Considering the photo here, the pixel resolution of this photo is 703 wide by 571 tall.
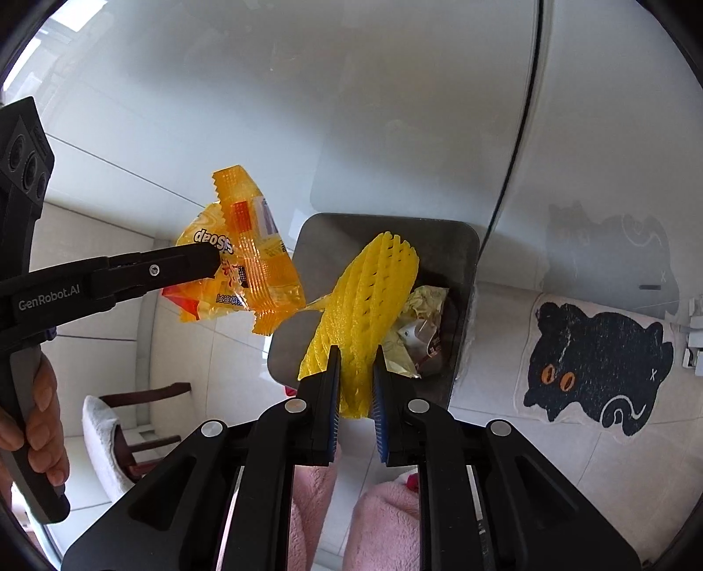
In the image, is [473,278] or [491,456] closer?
[491,456]

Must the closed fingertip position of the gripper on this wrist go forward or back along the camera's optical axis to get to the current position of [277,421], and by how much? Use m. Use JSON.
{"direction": "back", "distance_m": 0.060}

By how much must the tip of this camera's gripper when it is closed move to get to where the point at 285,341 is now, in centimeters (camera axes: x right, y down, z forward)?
(-7.1, 2.0, 15.1)

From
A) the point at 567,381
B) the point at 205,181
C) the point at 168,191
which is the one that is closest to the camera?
the point at 205,181

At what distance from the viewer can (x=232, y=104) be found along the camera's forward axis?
0.118 meters

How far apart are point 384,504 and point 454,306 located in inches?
15.45

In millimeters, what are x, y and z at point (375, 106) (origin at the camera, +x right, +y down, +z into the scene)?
(12, -90, 111)

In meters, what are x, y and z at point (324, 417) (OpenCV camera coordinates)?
(-0.008, 0.039, 0.076)

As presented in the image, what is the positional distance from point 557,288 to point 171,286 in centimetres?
55.5

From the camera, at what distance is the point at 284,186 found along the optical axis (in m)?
0.240

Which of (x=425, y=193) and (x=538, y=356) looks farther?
(x=538, y=356)

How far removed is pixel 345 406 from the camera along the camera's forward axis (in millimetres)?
103

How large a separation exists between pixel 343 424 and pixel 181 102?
691mm

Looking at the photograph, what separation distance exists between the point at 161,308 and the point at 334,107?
1170 millimetres

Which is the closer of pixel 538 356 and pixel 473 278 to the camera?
pixel 473 278

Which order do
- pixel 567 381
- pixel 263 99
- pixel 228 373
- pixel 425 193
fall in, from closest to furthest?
pixel 263 99 < pixel 425 193 < pixel 567 381 < pixel 228 373

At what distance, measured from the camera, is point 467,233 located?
0.226 m

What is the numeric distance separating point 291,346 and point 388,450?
22.6 cm

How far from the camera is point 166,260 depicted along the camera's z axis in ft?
0.337

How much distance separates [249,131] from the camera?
5.82 inches

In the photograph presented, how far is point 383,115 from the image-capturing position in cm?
11.7

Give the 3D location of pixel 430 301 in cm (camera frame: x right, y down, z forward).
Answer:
(11.9, 1.9, 38.9)

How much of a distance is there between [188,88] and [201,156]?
97 millimetres

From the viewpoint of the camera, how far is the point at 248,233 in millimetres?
107

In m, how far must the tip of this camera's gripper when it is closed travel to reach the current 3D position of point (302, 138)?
0.138

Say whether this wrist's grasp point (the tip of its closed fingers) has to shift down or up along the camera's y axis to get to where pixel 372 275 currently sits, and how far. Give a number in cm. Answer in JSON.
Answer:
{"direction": "up", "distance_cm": 4.2}

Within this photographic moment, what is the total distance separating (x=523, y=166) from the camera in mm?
122
